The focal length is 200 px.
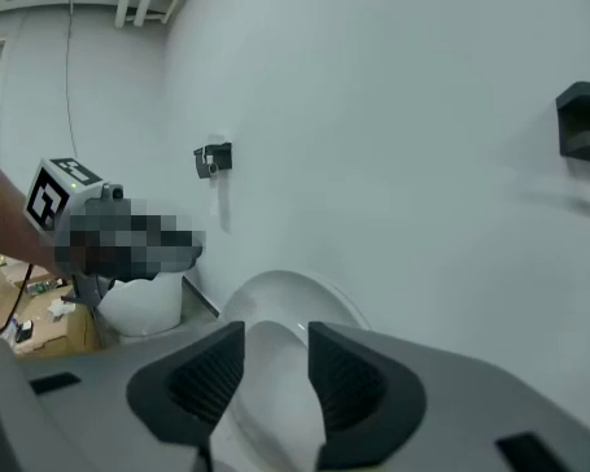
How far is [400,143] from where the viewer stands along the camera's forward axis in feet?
1.186

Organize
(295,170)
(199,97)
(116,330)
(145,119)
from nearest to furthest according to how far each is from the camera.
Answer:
1. (295,170)
2. (199,97)
3. (116,330)
4. (145,119)

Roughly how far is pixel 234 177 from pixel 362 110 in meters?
0.549

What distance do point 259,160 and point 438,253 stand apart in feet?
1.903

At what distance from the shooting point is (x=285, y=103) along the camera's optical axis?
515 millimetres

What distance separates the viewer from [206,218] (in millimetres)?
997

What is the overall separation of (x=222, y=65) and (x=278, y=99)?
1.424 feet

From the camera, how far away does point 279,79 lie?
0.504 meters

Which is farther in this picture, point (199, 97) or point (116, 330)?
point (116, 330)

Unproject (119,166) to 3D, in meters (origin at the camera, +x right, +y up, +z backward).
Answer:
(-1.343, 0.534, -1.109)

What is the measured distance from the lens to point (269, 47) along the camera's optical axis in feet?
1.600

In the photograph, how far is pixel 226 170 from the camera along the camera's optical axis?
0.785 metres

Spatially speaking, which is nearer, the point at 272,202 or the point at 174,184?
the point at 272,202

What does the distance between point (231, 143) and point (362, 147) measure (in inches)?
21.43

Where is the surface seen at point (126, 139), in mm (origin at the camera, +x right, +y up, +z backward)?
(-1304, 759, -1098)

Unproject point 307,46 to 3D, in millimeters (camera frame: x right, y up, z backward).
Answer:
(53, 528, -414)

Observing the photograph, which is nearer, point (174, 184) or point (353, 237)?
point (353, 237)

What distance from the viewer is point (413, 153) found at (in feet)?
1.152

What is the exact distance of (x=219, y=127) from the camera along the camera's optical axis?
751 mm

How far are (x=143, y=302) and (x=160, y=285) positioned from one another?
5.94 inches

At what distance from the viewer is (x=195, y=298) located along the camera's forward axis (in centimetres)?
147.8

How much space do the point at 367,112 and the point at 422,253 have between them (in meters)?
0.326

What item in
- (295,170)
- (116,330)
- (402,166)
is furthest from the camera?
(116,330)
